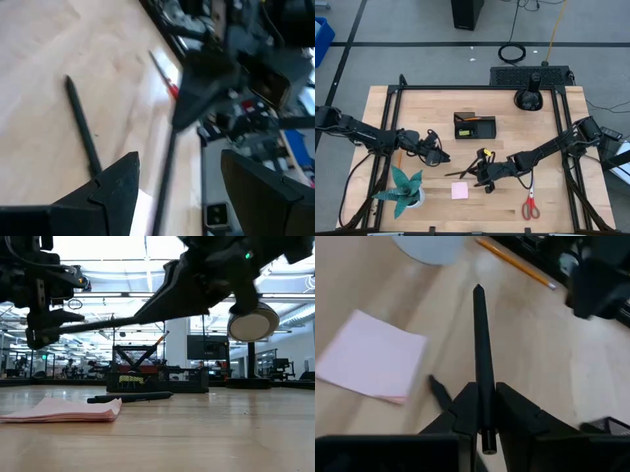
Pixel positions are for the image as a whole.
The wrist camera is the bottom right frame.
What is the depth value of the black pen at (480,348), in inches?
4.7 in
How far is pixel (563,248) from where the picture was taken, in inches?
16.7 in
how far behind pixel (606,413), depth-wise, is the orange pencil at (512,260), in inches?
3.6 in
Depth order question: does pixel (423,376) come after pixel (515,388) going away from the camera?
no
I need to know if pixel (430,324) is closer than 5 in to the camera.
no
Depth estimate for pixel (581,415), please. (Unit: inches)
11.1 in
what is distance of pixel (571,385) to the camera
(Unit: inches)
12.0 in
